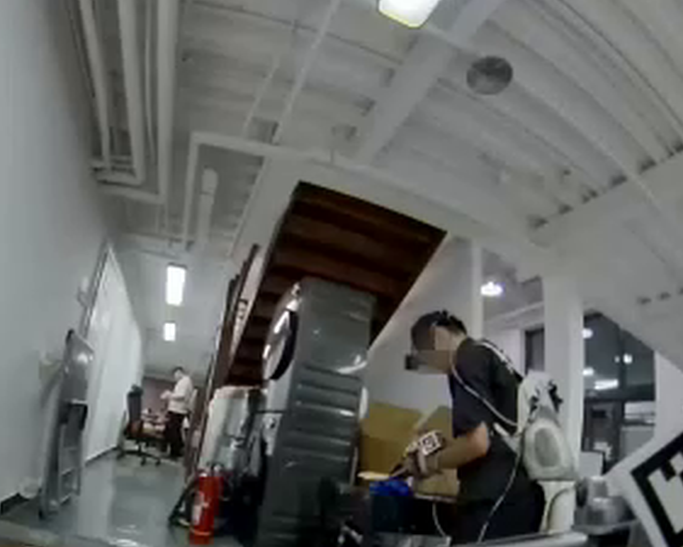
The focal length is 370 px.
Operator: From this vantage point, how far off is the spot at pixel x=275, y=506?
1: 1.69 m
2: 3.19 m
Robot: 1
Operator: What's the camera's distance to the spot at pixel x=76, y=319?
1: 2.12 m
2: 3.33 m
Robot: 1
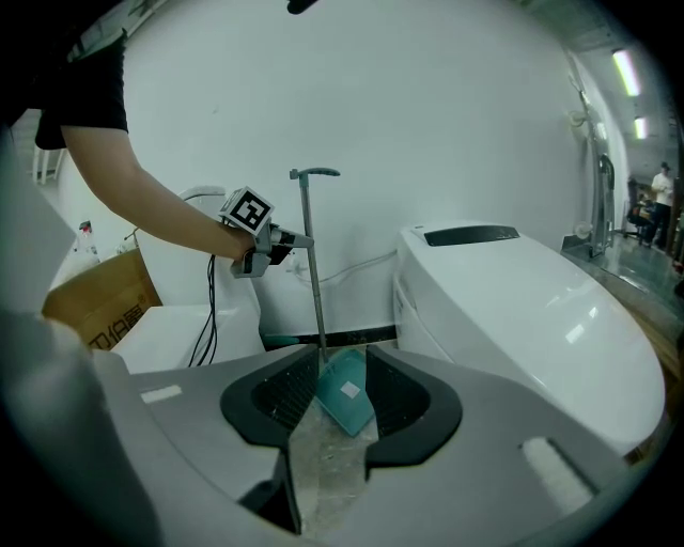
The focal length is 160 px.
Operator: From this vantage point, how far off is the spot at pixel x=275, y=150?
1: 0.09 m
2: 0.20 m
3: 0.41 m
Robot: 3
Operator: What's the camera's distance to the spot at pixel x=460, y=255?
1: 0.50 m
2: 0.26 m
3: 1.80 m
4: 0.95 m
Robot: 2
